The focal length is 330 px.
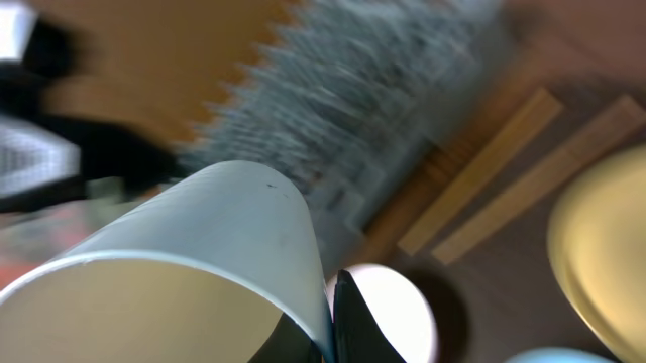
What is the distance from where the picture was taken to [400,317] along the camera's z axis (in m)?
0.341

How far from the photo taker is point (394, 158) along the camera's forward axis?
38.2cm

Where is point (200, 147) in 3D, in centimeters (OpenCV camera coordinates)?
(-29.3, -7.9, 80.0)

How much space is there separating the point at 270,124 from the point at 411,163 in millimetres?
347

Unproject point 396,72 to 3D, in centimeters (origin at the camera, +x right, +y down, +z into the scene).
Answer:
(12.1, -17.1, 51.8)

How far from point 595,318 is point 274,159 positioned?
0.481 m

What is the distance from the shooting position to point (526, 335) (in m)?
0.281

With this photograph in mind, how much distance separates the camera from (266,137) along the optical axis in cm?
64.6

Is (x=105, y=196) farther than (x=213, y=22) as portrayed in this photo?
No

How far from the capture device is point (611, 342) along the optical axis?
0.243m

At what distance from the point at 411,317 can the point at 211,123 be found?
67.3 cm

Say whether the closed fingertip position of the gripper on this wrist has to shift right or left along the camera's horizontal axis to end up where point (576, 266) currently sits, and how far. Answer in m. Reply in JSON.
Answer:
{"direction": "right", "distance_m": 0.218}

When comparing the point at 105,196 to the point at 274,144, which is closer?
the point at 105,196

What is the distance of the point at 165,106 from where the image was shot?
769mm

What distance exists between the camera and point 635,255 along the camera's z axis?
10.31 inches

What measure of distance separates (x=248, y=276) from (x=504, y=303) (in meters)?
0.313

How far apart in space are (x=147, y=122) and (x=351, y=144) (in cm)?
53.2

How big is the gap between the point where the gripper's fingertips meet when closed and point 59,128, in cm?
22.7

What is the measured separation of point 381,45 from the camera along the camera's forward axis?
560 mm

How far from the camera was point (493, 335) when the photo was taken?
0.295 meters

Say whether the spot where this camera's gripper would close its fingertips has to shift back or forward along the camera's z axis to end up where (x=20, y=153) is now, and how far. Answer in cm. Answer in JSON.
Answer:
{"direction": "forward", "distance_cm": 5.9}

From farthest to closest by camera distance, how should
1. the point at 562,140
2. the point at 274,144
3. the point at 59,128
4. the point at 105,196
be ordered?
1. the point at 274,144
2. the point at 562,140
3. the point at 105,196
4. the point at 59,128

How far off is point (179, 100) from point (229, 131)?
15.4cm

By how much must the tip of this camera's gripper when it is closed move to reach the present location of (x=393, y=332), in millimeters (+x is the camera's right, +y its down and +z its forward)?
(76, 123, 243)

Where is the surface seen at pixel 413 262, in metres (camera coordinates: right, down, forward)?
(0.106, 0.094, 0.372)

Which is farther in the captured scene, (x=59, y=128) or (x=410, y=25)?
(x=410, y=25)

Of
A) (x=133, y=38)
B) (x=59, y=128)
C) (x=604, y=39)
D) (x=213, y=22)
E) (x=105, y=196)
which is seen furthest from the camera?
(x=213, y=22)
